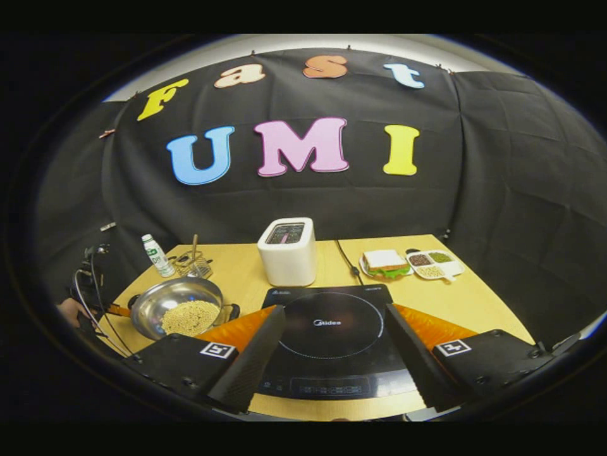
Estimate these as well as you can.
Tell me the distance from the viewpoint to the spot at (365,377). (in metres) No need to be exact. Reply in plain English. About 0.17 m from the camera.
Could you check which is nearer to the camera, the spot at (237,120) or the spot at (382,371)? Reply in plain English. It looks like the spot at (382,371) is nearer.
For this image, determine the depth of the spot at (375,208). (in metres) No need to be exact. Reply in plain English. 0.75 m, roughly.
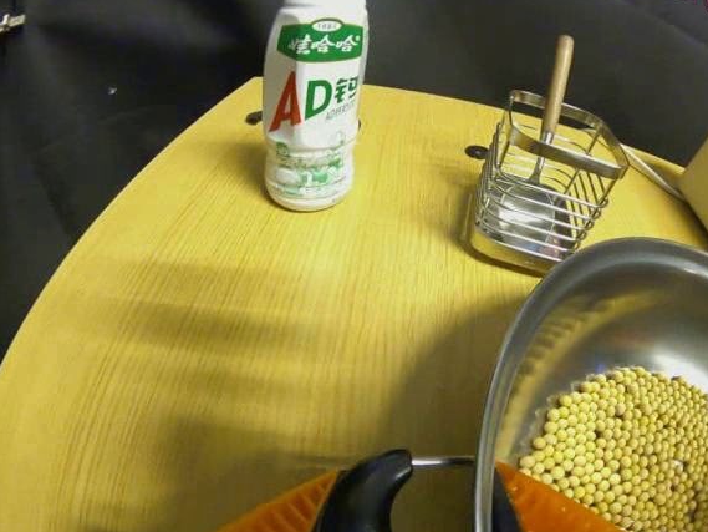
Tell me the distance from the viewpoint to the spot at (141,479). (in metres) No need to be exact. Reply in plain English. About 0.14 m from the camera.
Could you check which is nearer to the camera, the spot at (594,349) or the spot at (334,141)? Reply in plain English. It looks like the spot at (594,349) is nearer.
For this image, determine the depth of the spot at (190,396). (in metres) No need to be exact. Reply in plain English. 0.17 m, roughly.
